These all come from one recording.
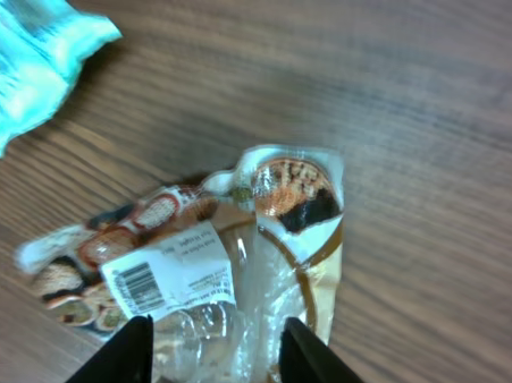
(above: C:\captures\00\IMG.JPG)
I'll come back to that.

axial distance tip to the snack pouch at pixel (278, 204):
0.078 meters.
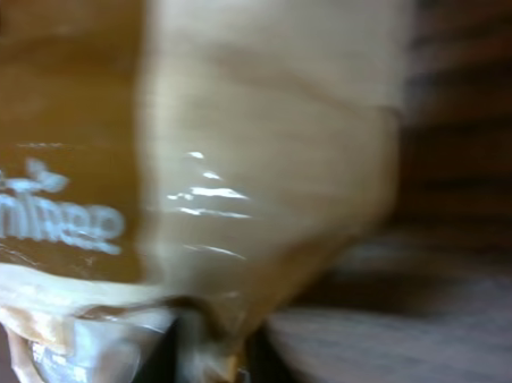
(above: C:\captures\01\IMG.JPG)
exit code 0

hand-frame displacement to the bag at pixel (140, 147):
Left by 0.020 meters / up by 0.044 meters / forward by 0.022 meters.
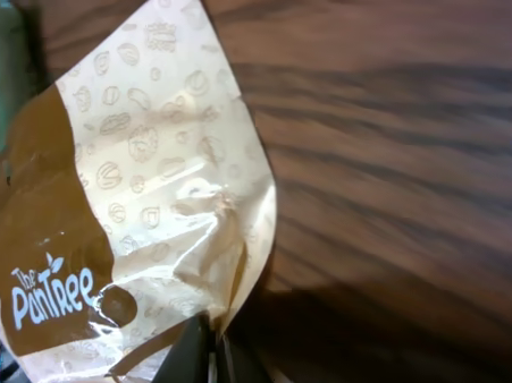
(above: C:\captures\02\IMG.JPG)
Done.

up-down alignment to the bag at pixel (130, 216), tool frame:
Up by 0.028 meters.
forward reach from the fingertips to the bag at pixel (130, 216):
0.013 meters.
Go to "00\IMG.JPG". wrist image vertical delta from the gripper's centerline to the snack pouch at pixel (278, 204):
Up by 0.002 meters.
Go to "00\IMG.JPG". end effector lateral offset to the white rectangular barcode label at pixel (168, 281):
Left by 0.020 meters.
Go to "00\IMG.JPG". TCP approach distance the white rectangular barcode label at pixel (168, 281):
0.053 meters.
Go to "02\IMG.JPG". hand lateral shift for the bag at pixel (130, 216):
Left by 0.022 meters.
